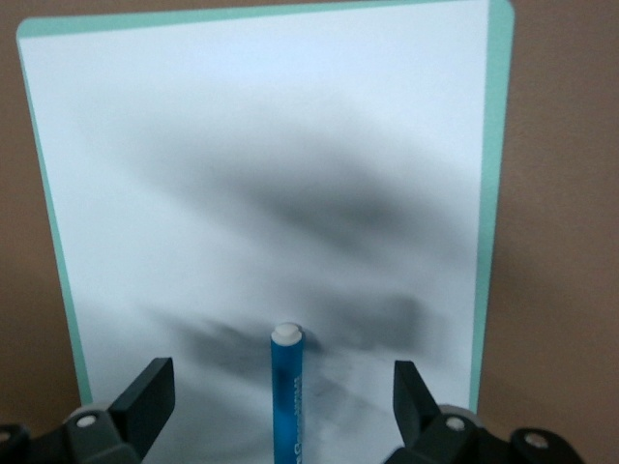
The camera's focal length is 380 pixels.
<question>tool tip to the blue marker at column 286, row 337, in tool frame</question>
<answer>Shift 0.2cm left, 0.5cm up and 2.4cm forward.</answer>
